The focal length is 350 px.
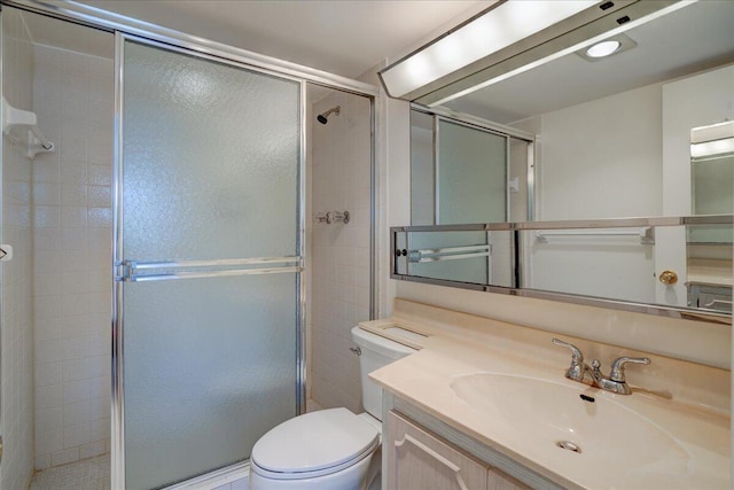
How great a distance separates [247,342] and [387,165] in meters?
1.13

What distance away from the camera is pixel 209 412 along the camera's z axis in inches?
59.4

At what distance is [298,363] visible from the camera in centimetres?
172

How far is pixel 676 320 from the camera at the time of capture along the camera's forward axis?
94cm

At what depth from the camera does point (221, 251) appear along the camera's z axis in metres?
1.49

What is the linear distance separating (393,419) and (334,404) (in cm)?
139

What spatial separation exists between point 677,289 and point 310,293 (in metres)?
2.07

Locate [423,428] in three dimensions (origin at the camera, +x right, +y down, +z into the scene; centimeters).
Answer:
(15, 49, 94)

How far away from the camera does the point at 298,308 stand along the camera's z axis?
1698mm

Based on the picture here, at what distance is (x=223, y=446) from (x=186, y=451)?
150 millimetres

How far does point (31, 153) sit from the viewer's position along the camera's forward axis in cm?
170

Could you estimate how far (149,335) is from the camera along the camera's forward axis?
4.43ft

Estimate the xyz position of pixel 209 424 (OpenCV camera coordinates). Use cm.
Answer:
(-69, 78, 151)

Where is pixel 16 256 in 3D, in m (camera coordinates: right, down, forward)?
(-1.51, 0.05, 1.49)

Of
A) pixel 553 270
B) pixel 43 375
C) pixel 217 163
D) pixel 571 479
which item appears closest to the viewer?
pixel 571 479

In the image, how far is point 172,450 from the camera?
1.42 m

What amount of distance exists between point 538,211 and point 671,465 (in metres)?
0.83

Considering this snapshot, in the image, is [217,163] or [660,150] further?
[217,163]

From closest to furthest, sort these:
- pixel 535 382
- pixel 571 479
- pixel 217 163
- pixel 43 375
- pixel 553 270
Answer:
pixel 571 479, pixel 535 382, pixel 553 270, pixel 217 163, pixel 43 375

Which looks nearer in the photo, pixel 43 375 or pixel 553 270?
pixel 553 270

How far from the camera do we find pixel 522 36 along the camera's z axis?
1210 millimetres

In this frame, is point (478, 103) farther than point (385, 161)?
No

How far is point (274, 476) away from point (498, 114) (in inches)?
62.8
